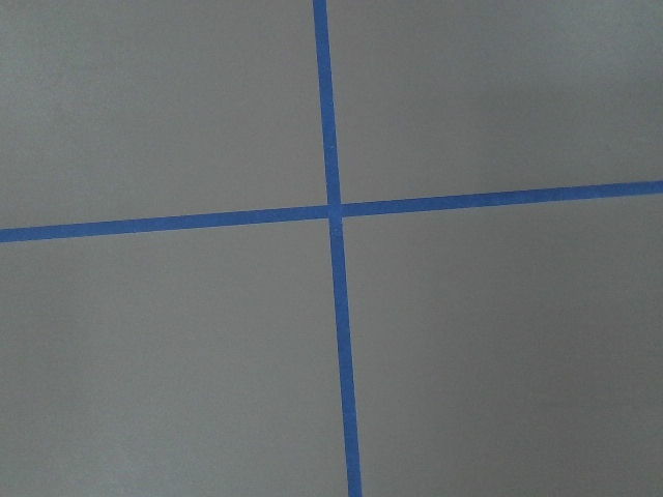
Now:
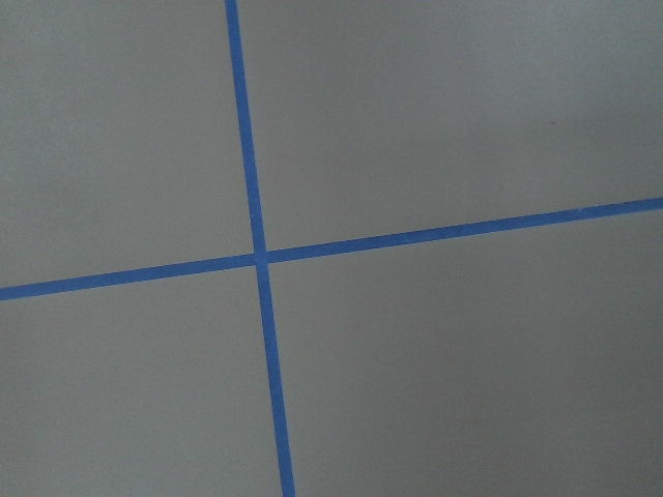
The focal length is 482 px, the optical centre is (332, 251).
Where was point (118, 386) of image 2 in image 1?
[179, 336]
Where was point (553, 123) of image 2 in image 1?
out of view
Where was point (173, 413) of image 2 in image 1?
[235, 368]
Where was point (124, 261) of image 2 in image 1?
[191, 205]
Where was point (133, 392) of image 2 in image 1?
[194, 343]
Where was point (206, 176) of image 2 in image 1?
[281, 118]
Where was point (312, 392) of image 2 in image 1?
[382, 357]
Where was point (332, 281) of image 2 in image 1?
[411, 240]
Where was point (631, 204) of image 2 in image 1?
out of view
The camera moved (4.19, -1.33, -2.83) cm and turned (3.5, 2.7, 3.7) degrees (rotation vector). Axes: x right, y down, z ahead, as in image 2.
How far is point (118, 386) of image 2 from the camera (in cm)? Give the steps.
In image 1: (179, 336)
Lens distortion: small
Corrected for the turn = (179, 336) rotated by (-3.5, -2.7, -3.7) degrees = (158, 379)
Parallax in x = 158 - 118 = 40 px
Pixels from centre = 158 - 332 = -174 px
Depth = (focal length * move right - pixels from centre * move ahead) / parallax = (482 * 4.19 - (-174) * (-2.83)) / 40 = (2019.58 - 492.42) / 40 = 1527.16 / 40 = 38.2 cm
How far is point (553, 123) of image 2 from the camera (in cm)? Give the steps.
In image 1: out of view, so can't triangulate
Estimated depth: about 40.4 cm
